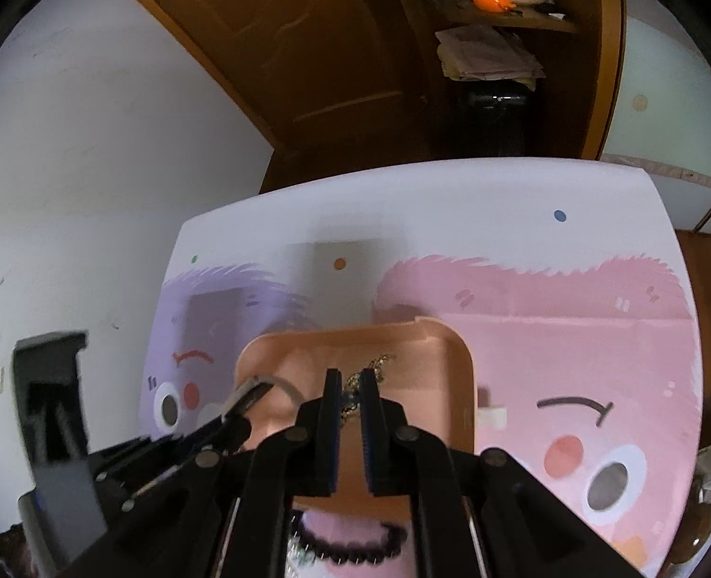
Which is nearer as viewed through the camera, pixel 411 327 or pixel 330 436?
pixel 330 436

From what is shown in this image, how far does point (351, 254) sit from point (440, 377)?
13.6 centimetres

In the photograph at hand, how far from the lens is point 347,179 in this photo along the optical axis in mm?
304

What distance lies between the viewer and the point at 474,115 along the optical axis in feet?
2.353

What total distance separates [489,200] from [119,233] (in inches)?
36.88

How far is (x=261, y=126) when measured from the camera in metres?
1.244

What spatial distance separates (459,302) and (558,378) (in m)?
0.100

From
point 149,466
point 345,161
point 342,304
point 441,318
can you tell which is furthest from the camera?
point 345,161

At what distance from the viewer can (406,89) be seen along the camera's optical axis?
1.032 metres

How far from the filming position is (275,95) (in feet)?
3.564

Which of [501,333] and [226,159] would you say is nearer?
[501,333]

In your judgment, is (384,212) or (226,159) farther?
(226,159)

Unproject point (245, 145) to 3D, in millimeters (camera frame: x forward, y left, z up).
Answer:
(1183, 519, 691)

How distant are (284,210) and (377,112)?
112.5 cm

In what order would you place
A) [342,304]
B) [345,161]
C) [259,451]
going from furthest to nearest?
[345,161], [342,304], [259,451]

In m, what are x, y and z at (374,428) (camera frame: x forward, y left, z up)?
(0.080, -0.006, -0.042)

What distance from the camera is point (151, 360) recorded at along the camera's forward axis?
0.325m

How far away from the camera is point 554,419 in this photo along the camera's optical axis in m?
0.156

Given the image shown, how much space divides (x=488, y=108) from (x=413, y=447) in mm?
916

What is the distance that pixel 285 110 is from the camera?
3.844ft

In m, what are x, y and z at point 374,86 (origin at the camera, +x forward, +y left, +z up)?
(1.039, -0.088, 0.889)

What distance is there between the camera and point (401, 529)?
0.155m

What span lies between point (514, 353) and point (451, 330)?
0.068m
